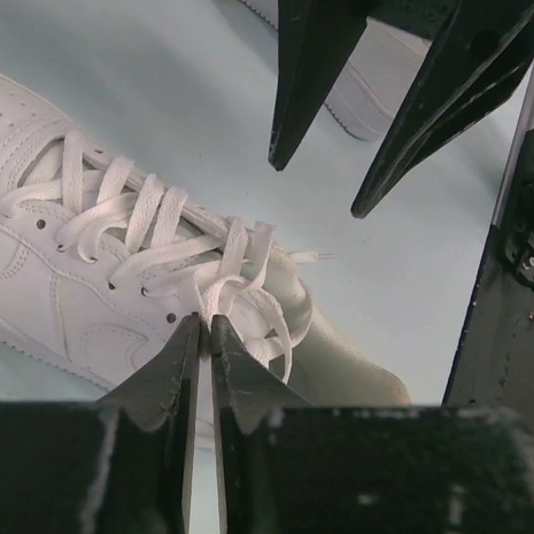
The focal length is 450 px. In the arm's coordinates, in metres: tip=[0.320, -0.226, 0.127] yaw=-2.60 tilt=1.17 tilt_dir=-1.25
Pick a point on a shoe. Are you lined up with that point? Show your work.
Shoe: at (57, 246)
Going straight down, the gripper lands at: (109, 348)
Offset right in the picture ~ -0.043 m
Offset up in the picture ~ 0.034 m
Picture right, in the arm's axes = (cos(yaw), sin(yaw)) = (cos(-2.60), sin(-2.60)) = (-0.857, -0.516)
Picture up, in the arm's axes = (-sin(yaw), cos(yaw)) = (0.516, -0.857)
Move = offset right * picture right + offset up * picture up = -0.043 * (-0.857, -0.516) + 0.034 * (0.516, -0.857) = (0.054, -0.007) m
New position = tip + move = (0.320, -0.226) + (0.054, -0.007) = (0.374, -0.233) m
Distance to move = sqrt(0.054**2 + (-0.007)**2) = 0.054 m
Lined up (within 0.02 m)? 0.054 >= 0.02, so no
